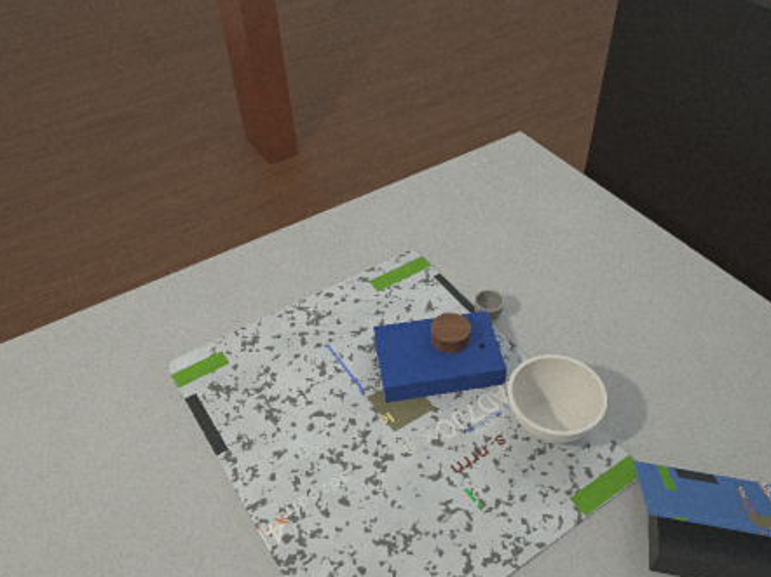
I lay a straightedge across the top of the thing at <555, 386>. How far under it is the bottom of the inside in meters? 0.041 m
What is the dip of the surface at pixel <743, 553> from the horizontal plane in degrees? 0°
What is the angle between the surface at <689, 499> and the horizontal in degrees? 35°
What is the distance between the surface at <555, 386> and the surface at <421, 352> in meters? 0.129 m
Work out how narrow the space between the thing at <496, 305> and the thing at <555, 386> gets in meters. 0.089 m
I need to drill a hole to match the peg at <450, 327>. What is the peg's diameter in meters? 0.038 m
